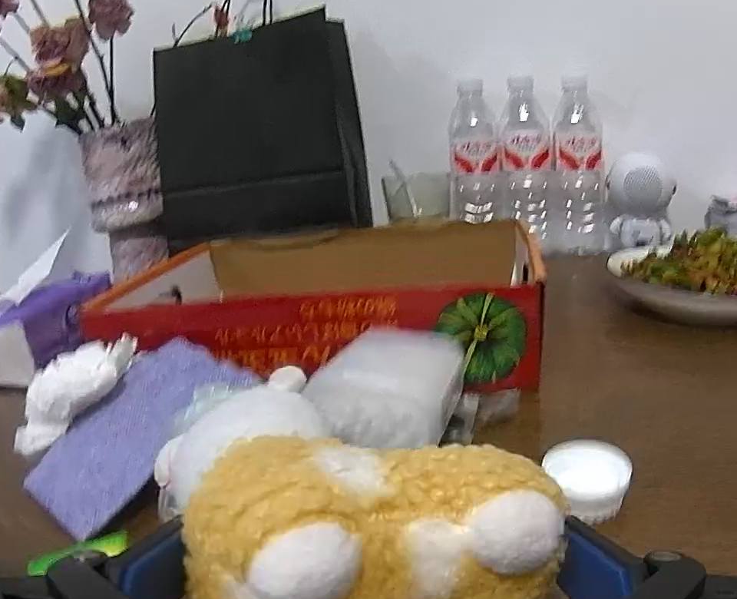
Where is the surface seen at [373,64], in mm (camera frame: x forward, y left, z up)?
(717, -5, 314)

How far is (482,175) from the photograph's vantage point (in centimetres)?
67.4

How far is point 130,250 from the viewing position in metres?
0.763

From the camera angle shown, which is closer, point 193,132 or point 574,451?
point 574,451

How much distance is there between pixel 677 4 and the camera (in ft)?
1.927

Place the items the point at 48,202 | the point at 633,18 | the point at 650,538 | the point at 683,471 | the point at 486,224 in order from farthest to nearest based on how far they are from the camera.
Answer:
the point at 48,202
the point at 633,18
the point at 486,224
the point at 683,471
the point at 650,538

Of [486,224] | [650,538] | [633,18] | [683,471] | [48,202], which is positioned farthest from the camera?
[48,202]

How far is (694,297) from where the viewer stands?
0.397 metres

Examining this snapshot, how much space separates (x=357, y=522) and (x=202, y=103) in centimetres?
67.4

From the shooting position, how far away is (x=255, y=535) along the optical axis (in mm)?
99

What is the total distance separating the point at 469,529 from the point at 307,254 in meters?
0.494

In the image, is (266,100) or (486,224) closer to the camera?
(486,224)

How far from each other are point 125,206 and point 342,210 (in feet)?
1.016

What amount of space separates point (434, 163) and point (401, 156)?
0.151 feet

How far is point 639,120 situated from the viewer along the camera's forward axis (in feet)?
2.136

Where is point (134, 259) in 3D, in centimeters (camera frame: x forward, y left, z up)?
(76.6, 33.1, 6.5)

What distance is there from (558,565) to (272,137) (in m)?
0.626

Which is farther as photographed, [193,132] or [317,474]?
[193,132]

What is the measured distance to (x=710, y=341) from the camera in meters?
0.389

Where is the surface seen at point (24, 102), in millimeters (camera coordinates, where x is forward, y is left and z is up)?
(668, 480, 296)

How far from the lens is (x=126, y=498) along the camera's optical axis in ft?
0.838

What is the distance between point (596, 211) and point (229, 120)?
1.523 ft

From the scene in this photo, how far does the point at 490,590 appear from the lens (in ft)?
0.349
